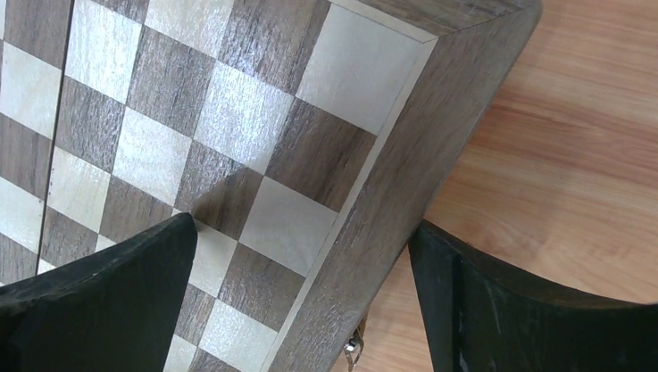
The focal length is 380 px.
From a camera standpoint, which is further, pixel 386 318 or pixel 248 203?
pixel 386 318

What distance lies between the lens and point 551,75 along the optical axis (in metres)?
0.130

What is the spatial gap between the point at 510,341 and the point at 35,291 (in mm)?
94

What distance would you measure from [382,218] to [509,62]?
0.063 m

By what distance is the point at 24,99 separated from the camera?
149 millimetres

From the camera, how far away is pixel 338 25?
0.116 meters

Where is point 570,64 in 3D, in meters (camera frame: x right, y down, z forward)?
(0.079, -0.040, 0.127)

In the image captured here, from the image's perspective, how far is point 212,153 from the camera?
0.456ft

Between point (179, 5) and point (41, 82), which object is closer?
point (179, 5)

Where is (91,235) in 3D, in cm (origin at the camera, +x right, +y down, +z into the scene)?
(-10.5, 2.2, 16.5)

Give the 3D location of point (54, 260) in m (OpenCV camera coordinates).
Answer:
(-0.129, 0.035, 0.175)

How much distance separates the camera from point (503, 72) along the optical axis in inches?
4.53

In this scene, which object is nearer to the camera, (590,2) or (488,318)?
(488,318)

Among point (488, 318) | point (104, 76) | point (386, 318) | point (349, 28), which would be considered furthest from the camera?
point (386, 318)

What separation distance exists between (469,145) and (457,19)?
0.049m

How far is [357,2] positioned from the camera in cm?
11.3

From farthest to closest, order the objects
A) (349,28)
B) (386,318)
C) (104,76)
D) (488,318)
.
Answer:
(386,318) > (104,76) > (349,28) > (488,318)

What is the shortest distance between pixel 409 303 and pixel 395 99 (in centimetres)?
9.4

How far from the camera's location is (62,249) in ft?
0.562

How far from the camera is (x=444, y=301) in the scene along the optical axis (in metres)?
0.111

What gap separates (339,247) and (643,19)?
0.121 meters

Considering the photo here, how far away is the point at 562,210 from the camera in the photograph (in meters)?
0.143

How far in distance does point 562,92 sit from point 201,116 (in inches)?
4.91
